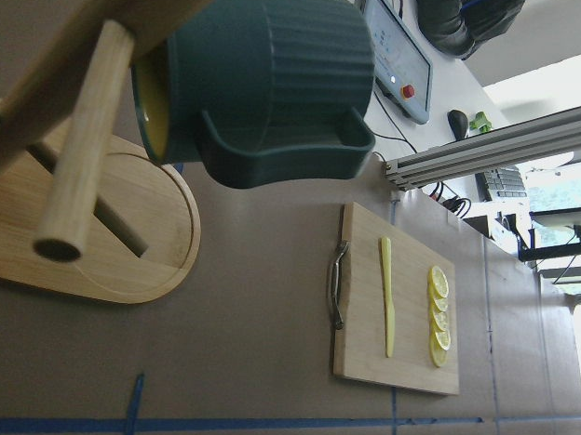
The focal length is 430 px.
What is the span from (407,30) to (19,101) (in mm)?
1055

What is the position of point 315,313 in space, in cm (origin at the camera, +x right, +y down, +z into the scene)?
(3.0, 11.9, 53.3)

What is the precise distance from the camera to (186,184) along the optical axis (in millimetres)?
415

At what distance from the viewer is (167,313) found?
38.9 centimetres

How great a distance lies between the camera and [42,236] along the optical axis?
89 millimetres

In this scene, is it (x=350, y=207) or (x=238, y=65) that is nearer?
(x=238, y=65)

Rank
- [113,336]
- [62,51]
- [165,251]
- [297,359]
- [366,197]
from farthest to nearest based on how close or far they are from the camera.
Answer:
[366,197], [297,359], [165,251], [113,336], [62,51]

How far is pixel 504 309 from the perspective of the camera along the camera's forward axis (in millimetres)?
1017

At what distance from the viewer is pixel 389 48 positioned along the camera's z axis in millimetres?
984

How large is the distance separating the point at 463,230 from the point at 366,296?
1.416 ft

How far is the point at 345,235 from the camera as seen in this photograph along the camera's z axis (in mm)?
595

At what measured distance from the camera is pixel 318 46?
0.194 metres

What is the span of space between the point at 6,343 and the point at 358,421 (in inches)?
16.60

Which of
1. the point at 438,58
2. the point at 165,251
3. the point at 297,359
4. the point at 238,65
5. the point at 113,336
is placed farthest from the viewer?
the point at 438,58

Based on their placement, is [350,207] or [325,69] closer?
[325,69]

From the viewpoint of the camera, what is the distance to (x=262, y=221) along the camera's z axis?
0.496m

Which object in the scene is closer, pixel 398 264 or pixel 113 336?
pixel 113 336

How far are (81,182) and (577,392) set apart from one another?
1.703m

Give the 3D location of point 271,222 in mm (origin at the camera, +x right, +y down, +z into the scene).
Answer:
(-22, 6, 505)

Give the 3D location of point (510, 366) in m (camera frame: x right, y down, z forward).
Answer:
(0.504, 0.342, 0.987)

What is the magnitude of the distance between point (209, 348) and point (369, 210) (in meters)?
0.346

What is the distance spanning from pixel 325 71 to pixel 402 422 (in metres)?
0.587

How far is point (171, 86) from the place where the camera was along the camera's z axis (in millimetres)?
172
